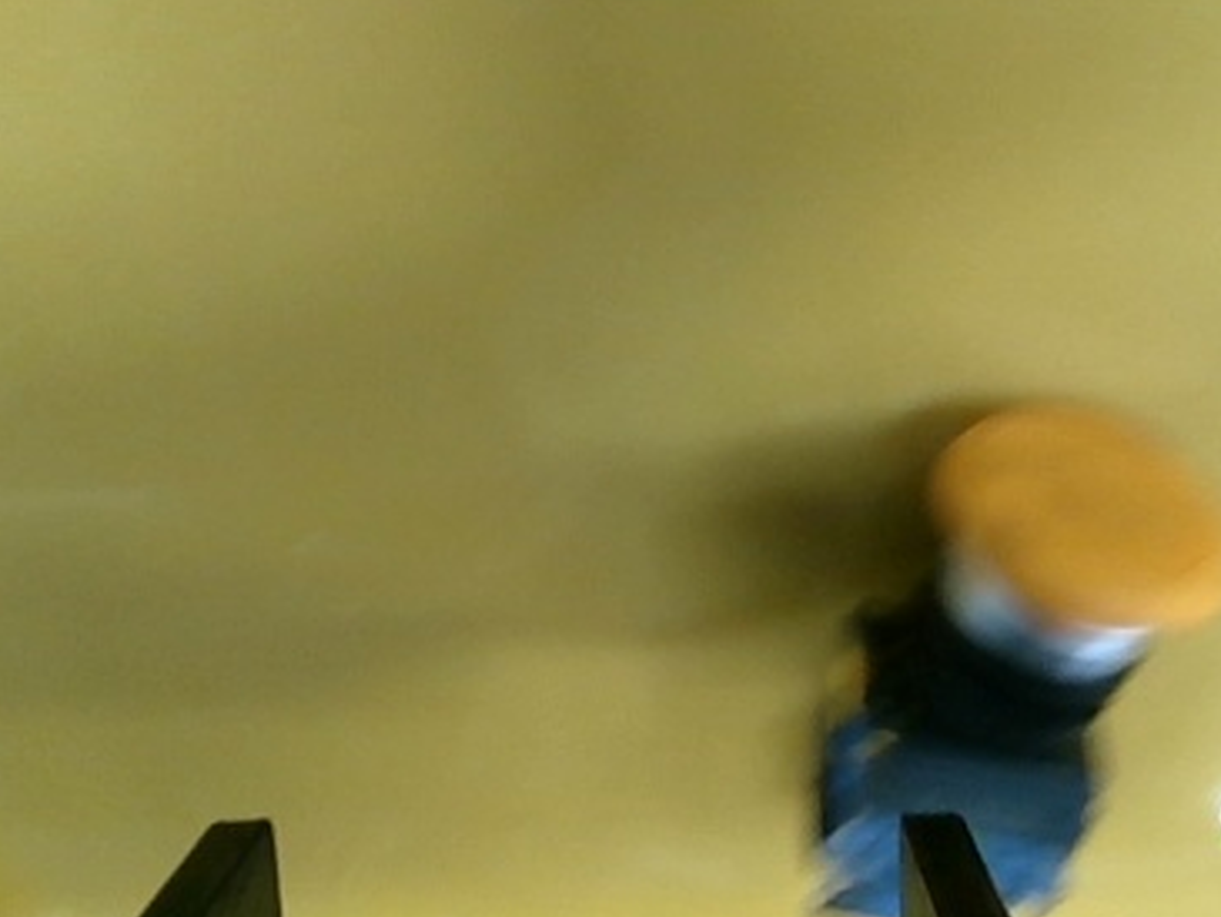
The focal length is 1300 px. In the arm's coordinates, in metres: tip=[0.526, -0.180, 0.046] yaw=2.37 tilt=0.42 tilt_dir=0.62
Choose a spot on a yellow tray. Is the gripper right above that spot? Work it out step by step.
Yellow tray: pixel (349, 145)
Going straight down, the gripper lands at: (626, 612)
Offset right in the picture ≈ -0.034 m
Offset up in the picture ≈ 0.077 m
Picture right, in the arm's axes = (cos(yaw), sin(yaw)) = (cos(2.37), sin(2.37)) = (-0.717, 0.697)
Picture up, in the arm's axes = (-sin(yaw), cos(yaw)) = (-0.697, -0.717)
Move = offset right × picture right + offset up × picture up = -0.034 × (-0.717, 0.697) + 0.077 × (-0.697, -0.717) = (-0.029, -0.079) m
New position = tip + move = (0.526, -0.180) + (-0.029, -0.079) = (0.497, -0.259) m
Distance to move = √((-0.029)² + (-0.079)²) = 0.084 m
Lined up (within 0.02 m)? 0.084 ≥ 0.02, so no
